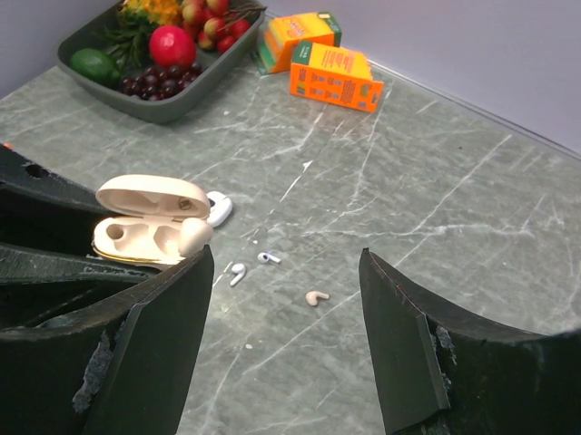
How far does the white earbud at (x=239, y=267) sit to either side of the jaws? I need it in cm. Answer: I'd say 7 cm to the left.
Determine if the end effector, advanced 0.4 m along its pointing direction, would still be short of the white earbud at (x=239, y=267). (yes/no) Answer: No.
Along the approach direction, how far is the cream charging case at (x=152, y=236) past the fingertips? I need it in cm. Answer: Roughly 2 cm.
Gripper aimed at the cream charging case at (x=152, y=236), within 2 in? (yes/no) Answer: No.
